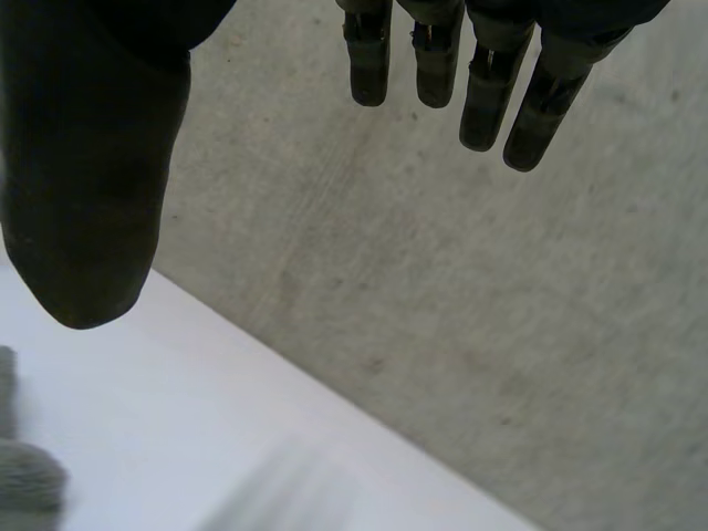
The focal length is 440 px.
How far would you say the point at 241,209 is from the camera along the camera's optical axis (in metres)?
0.719

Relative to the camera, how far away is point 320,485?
463mm

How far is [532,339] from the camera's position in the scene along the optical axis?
2.010 feet

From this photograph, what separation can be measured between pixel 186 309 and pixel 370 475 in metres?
0.371

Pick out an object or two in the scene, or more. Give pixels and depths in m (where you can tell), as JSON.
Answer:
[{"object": "wall", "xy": [465, 288], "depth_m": 0.633}, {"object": "towel", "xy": [22, 470]}]

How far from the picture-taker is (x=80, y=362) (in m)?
0.441

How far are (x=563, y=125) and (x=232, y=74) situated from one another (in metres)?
0.518

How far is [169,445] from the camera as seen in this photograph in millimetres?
402

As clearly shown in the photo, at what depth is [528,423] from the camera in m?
0.617

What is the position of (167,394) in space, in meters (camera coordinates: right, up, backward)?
(-0.196, -0.142, -0.465)

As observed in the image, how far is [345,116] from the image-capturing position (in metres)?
0.672

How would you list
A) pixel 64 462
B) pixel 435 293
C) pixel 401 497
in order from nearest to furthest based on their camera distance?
1. pixel 64 462
2. pixel 401 497
3. pixel 435 293

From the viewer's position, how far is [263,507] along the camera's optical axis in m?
0.396

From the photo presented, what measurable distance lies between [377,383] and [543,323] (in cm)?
25.7

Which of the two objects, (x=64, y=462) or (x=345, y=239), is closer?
(x=64, y=462)

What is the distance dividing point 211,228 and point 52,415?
415 millimetres

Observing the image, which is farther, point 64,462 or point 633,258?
point 633,258

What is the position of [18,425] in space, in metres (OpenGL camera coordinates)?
(-0.261, -0.129, -0.339)
